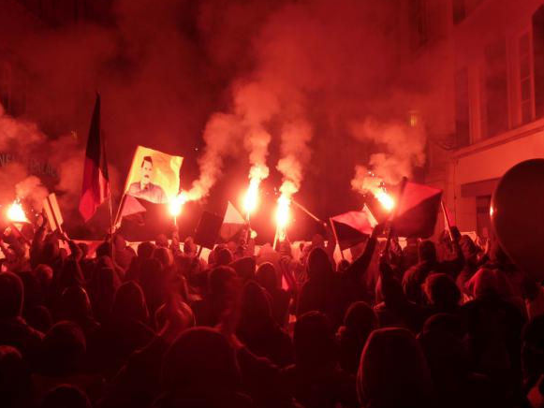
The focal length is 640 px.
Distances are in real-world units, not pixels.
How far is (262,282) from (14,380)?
9.26 feet

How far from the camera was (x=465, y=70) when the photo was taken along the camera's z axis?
18.1 metres

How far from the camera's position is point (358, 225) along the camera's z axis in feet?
25.9

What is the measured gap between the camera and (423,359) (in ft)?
7.46

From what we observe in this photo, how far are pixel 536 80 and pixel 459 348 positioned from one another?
12.5m

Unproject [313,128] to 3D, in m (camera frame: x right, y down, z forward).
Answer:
(1.46, -2.68, 22.77)

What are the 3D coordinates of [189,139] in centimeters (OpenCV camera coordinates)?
(-291, -227, 2275)

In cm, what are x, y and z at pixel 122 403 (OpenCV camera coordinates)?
(-69, 92, 301)

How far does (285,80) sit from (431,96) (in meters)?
4.79

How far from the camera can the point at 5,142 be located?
725 inches

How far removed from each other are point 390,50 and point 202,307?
19.9 metres

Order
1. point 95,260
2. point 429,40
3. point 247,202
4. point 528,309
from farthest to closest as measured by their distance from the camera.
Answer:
point 429,40
point 247,202
point 95,260
point 528,309

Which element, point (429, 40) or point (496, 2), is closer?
point (496, 2)

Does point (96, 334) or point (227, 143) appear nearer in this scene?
point (96, 334)

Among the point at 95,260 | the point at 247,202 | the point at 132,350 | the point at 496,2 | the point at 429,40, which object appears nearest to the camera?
the point at 132,350

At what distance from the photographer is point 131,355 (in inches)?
125

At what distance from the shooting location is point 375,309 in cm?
432

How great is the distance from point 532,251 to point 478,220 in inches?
592

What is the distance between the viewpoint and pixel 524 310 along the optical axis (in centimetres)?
422

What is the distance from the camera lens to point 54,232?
8.09m

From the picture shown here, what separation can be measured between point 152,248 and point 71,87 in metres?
16.8

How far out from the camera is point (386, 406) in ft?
7.15

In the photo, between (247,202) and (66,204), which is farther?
(66,204)
